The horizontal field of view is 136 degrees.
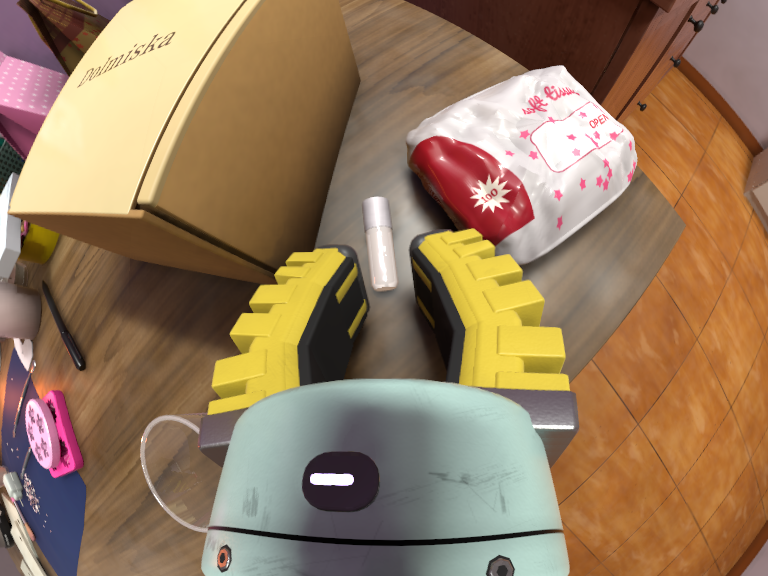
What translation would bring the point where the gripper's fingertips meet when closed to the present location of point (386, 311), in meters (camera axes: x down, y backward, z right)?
(0.011, -0.033, 0.000)

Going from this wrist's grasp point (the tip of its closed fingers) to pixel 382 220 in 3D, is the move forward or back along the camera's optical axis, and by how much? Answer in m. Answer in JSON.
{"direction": "forward", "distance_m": 0.029}

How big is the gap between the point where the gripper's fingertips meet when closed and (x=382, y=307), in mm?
35

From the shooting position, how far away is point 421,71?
0.570 ft

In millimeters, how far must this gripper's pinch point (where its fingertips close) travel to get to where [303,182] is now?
61

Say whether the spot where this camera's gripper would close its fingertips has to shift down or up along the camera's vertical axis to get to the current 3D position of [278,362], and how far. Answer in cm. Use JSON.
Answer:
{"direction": "down", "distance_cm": 1.8}

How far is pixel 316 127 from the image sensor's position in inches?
5.26

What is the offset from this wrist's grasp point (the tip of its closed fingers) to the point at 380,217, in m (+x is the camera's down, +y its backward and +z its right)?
(-0.033, -0.029, -0.003)

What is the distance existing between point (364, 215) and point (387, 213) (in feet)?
0.04

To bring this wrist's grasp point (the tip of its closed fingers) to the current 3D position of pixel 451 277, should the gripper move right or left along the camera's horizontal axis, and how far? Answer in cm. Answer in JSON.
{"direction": "right", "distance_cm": 1.8}

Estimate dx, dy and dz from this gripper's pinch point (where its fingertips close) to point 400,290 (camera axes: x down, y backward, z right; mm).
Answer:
(1, -34, 6)

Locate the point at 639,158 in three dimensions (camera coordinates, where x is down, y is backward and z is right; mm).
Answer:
(-484, -880, 955)

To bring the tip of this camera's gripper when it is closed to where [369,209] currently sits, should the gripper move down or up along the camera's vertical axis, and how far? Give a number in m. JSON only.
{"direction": "up", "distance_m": 0.037}

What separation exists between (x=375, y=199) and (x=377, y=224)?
0.042 feet

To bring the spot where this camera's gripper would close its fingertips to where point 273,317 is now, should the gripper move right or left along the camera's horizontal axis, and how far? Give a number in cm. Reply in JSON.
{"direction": "left", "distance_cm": 3.3}

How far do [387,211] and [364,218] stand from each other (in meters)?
0.01

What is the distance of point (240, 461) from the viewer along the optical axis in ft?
0.14

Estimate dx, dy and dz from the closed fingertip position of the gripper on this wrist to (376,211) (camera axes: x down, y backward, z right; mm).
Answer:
(-36, -29, -5)

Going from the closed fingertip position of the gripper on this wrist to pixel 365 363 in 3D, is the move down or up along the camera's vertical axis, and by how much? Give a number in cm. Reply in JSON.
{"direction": "down", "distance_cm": 3.5}

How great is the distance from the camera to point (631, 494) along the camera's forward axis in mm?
700
